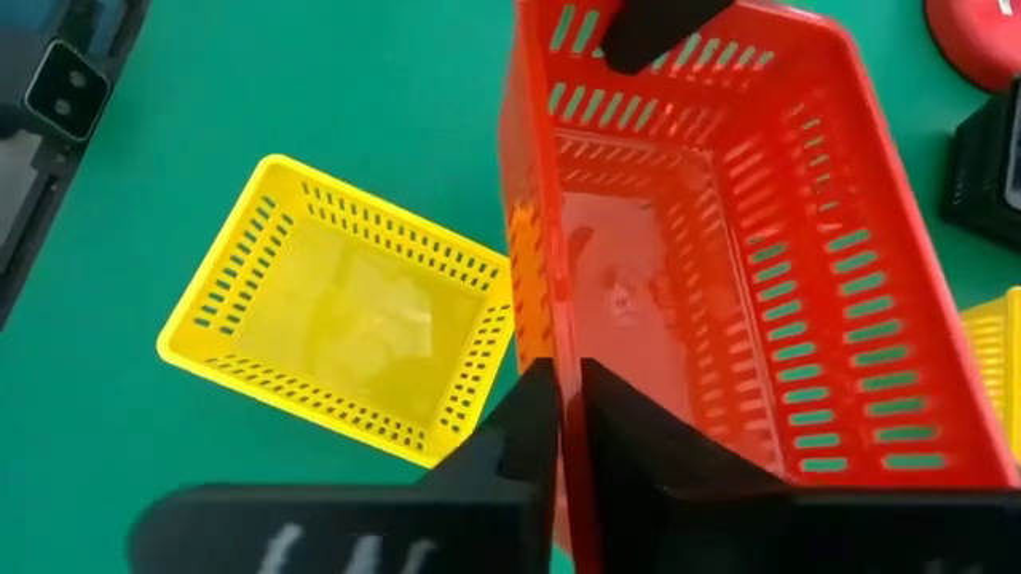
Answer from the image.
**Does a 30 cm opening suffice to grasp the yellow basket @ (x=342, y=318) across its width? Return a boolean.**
true

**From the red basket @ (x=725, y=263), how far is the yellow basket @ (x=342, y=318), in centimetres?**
21.9 cm

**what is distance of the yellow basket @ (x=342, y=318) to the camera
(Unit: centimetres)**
30.9 cm

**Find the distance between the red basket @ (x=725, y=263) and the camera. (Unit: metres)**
0.184 m

